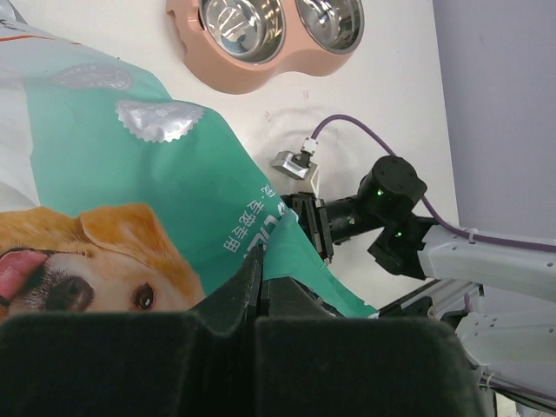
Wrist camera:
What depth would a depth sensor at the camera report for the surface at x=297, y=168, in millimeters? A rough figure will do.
451

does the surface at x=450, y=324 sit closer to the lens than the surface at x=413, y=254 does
no

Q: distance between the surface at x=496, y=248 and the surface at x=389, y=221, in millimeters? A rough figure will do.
121

